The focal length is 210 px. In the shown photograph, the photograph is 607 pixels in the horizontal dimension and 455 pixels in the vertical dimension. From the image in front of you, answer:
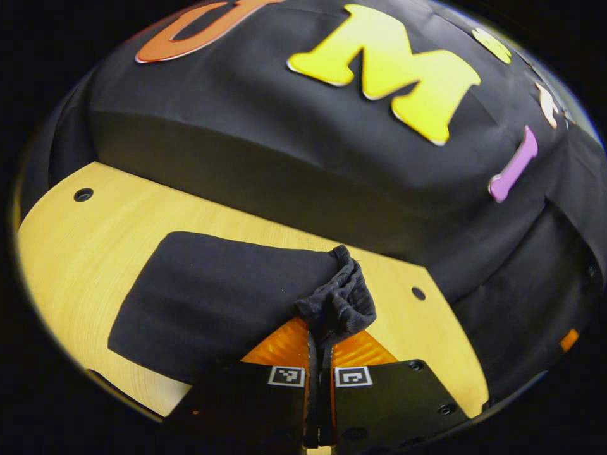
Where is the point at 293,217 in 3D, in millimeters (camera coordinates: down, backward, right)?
(-29, -496, -25)

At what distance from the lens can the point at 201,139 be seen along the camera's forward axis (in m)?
0.328

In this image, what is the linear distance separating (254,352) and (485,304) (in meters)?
0.952

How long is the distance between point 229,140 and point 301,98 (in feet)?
0.523

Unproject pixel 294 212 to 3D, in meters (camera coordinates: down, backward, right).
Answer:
(-0.042, -0.485, -0.021)

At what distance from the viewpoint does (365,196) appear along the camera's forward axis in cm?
43.9

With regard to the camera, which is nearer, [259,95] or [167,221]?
[259,95]

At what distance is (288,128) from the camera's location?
12.71 inches

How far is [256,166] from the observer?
385 millimetres

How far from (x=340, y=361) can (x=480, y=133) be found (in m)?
0.576

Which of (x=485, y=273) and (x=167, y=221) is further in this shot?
(x=485, y=273)

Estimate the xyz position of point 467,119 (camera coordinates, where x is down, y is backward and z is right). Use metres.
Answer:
(-0.289, -0.278, 0.359)

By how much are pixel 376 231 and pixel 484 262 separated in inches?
18.31

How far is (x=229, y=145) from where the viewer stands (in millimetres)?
342

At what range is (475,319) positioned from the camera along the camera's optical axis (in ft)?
1.817

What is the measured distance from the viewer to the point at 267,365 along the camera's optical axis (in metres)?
0.068

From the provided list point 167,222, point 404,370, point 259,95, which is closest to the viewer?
point 404,370

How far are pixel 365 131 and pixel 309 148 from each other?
0.112m

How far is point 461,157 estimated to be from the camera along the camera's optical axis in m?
0.348

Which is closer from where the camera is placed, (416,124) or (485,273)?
(416,124)

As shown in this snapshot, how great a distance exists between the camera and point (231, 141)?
33.7 centimetres

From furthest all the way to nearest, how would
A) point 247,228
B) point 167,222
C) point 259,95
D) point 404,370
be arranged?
point 247,228 > point 167,222 > point 259,95 > point 404,370

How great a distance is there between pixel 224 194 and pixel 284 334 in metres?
0.421
